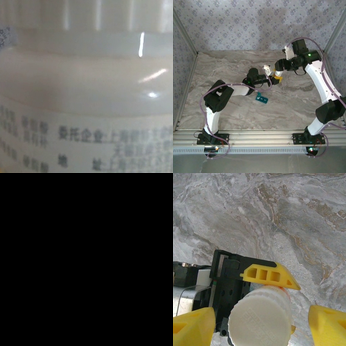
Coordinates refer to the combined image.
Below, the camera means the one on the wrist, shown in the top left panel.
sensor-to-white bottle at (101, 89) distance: 43mm
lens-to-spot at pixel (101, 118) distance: 43mm
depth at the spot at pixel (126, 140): 44mm
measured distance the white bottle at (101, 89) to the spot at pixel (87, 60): 6mm
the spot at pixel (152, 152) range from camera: 46mm
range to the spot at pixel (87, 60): 46mm
